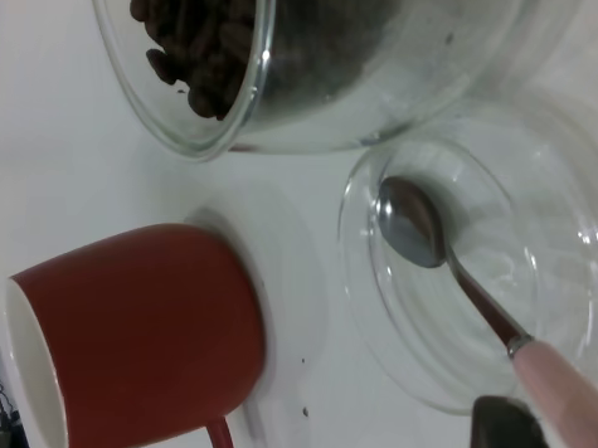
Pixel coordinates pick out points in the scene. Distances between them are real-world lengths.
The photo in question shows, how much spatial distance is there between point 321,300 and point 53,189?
327 millimetres

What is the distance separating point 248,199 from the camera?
31.2 centimetres

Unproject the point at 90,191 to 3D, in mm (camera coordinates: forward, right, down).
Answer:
(484, -131, -20)

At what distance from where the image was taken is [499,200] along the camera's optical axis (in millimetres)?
200

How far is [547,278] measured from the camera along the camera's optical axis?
7.57 inches

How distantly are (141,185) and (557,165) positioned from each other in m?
0.267

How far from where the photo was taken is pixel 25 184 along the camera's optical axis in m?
0.612

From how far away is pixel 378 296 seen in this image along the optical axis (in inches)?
9.98

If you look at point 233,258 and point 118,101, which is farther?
point 118,101

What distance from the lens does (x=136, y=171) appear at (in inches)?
16.13

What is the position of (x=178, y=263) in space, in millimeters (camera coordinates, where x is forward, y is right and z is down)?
(312, -49, 16)

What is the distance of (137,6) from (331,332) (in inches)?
5.64

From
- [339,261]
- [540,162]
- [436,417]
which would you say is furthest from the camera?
[339,261]

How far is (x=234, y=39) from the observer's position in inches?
6.07

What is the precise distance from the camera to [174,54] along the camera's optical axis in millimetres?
180

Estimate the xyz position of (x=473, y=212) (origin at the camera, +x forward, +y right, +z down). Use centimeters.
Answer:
(20.7, 4.7, -0.3)

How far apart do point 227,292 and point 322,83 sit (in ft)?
0.556

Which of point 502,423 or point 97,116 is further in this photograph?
point 97,116

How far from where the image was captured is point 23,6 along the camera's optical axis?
0.509 metres

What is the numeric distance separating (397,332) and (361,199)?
4.5 centimetres

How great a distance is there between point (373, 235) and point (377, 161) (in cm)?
2.5

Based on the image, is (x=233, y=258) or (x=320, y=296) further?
(x=233, y=258)

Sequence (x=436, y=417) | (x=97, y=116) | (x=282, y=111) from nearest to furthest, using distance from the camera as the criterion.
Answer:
1. (x=282, y=111)
2. (x=436, y=417)
3. (x=97, y=116)
